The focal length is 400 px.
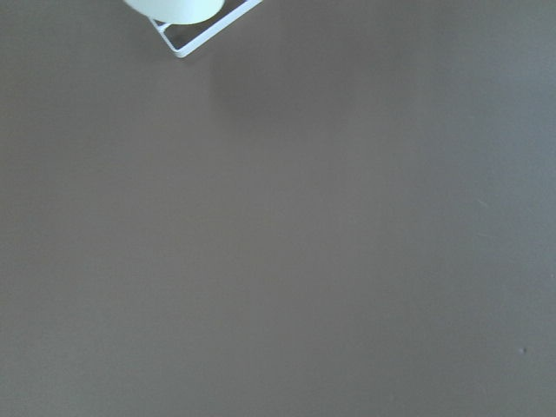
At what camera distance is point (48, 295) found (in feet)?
1.03

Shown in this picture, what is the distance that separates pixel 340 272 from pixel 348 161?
9.0cm

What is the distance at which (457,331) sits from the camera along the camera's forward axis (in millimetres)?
325

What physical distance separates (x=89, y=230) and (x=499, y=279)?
0.33 meters

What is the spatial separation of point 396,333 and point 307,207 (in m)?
0.12

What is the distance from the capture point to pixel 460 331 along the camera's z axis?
0.33 metres

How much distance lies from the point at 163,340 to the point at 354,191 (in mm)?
191

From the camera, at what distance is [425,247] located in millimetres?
328

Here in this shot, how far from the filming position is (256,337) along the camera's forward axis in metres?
0.32

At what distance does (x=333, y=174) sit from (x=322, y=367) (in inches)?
6.08

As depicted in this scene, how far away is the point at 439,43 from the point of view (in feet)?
1.09

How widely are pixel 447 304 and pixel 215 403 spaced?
7.93 inches

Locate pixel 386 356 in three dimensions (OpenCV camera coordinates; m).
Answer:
(0.086, 0.116, 0.323)

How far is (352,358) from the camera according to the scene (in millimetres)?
322

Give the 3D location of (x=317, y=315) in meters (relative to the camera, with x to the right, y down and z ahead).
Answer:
(0.031, 0.083, 0.321)

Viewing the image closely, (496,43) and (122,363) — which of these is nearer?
(122,363)

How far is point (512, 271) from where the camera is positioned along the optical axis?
330mm

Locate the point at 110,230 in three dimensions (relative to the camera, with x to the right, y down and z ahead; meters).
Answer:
(-0.131, 0.015, 0.316)

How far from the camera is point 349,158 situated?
0.33 metres
